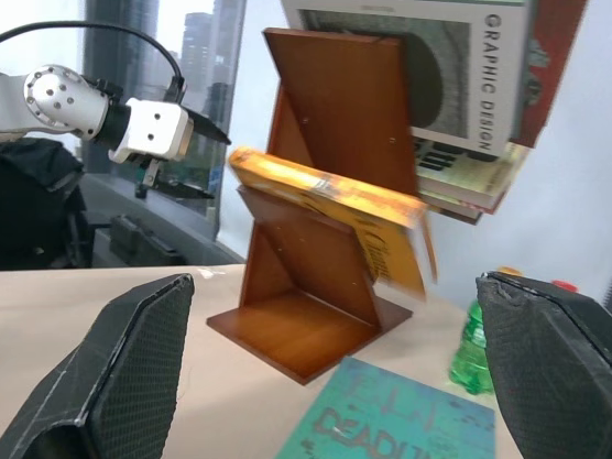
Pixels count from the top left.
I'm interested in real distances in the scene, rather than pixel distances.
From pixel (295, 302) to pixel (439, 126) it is three hundred thirty-nine millimetres.
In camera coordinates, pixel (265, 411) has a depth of four hundred thirty-five millimetres.
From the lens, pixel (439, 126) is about four hundred sixty-nine millimetres away.
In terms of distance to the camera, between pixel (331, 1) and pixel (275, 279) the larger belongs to pixel (275, 279).
